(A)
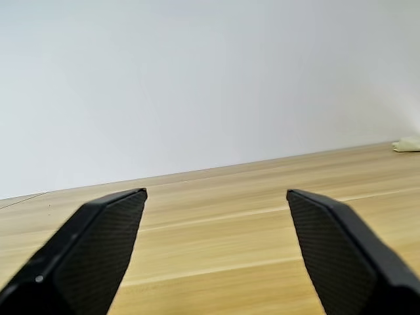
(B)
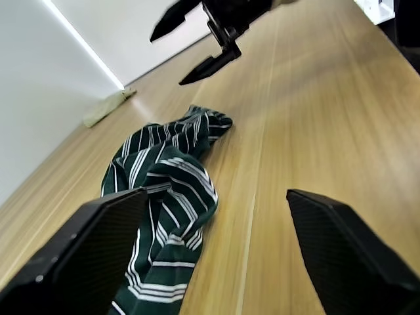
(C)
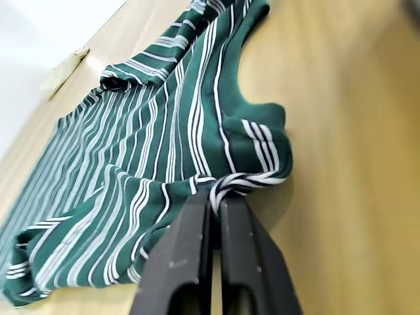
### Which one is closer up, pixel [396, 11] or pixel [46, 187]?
pixel [396, 11]

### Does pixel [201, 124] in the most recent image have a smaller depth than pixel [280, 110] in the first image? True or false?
true

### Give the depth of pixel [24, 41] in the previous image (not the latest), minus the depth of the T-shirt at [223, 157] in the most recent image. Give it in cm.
55 cm

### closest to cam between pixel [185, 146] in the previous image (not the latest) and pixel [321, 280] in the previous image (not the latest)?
pixel [321, 280] in the previous image (not the latest)

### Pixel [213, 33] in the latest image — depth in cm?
roughly 19 cm

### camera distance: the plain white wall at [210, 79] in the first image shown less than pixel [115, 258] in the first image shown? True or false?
false

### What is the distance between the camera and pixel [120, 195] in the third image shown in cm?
roughly 17 cm

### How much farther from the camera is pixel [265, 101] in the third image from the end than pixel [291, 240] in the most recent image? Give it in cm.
50 cm

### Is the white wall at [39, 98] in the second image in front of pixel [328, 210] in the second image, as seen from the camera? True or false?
false

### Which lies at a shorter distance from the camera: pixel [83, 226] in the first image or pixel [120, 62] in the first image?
pixel [83, 226] in the first image

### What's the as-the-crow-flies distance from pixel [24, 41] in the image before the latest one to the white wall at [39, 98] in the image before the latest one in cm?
roughly 20 cm

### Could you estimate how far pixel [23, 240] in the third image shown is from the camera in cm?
roughly 21 cm

